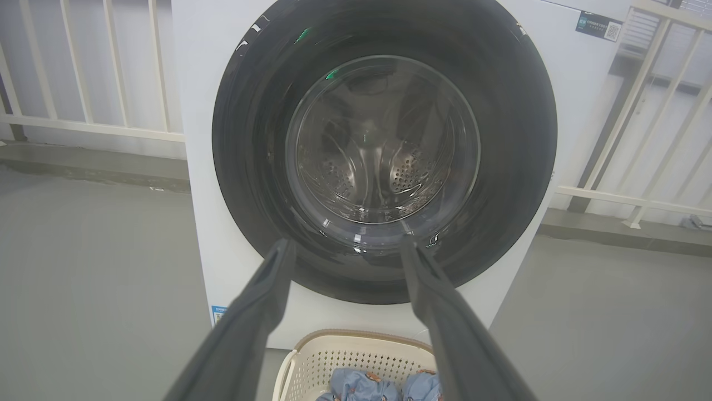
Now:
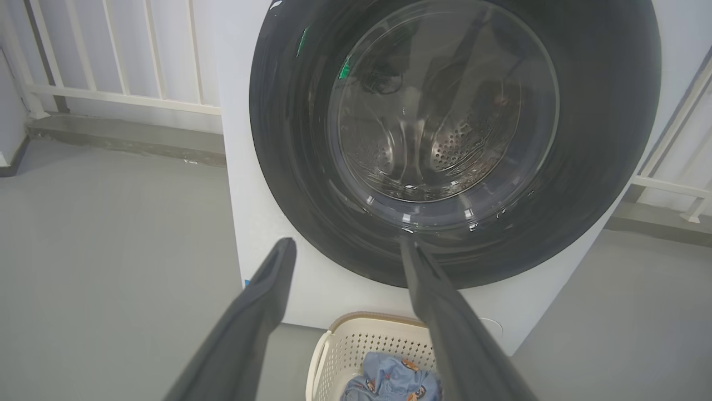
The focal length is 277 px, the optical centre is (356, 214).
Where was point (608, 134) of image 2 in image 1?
[525, 158]
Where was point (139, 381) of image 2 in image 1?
out of view
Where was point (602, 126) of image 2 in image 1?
[519, 151]
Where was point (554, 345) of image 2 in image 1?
[513, 350]
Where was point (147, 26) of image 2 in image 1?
[113, 57]
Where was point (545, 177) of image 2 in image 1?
[479, 196]
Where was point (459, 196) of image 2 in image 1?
[410, 215]
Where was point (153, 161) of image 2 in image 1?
[116, 189]
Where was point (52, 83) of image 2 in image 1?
[9, 112]
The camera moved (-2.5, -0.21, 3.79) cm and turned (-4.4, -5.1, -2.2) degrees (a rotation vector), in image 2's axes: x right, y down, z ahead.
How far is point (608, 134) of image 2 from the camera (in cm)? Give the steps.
In image 1: (525, 158)
Lens distortion: too large to triangulate
Estimated depth ≈ 31.4 cm
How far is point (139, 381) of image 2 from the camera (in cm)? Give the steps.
In image 1: out of view, so can't triangulate
Estimated depth ≈ 47.9 cm
